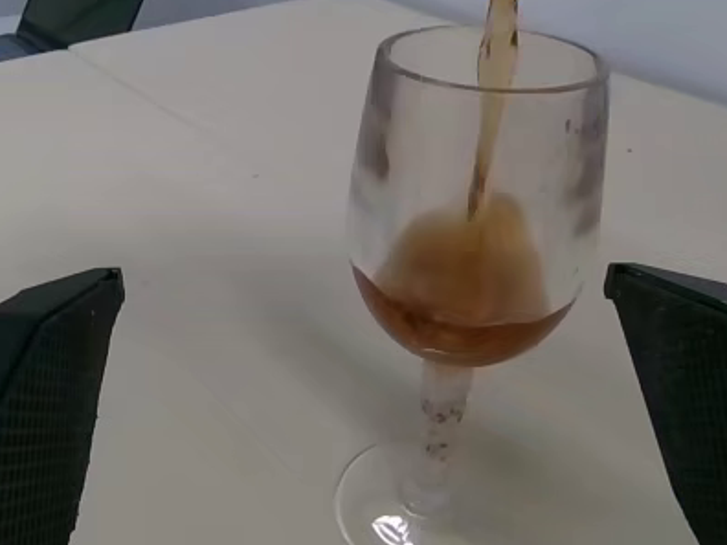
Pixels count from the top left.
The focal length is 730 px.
**Question:** Let me know the depth of the spot at (186, 127).
**Answer:** 538 millimetres

**Question:** Range to the spot at (78, 378)?
**Answer:** 82 millimetres

**Question:** Given 500 millimetres, is the spot at (474, 496) nearer the camera than that?
**Answer:** yes

**Question:** the depth at the spot at (498, 171)?
**Answer:** 177 millimetres

**Question:** Camera-to-spot at (522, 456) range?
**Answer:** 298 millimetres

